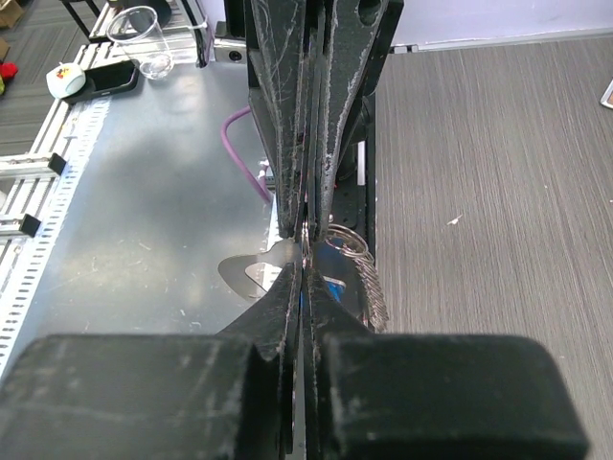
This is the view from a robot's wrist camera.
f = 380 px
Prompt: For this image, determine the depth of the point at (159, 264). No need to be exact.
Response: 51 centimetres.

Prompt: For this image, determine the depth of the point at (268, 310). No need to be exact.
Response: 10 centimetres.

Prompt: For this image, determine the depth of the point at (581, 283). No need to be exact.
Response: 41 centimetres.

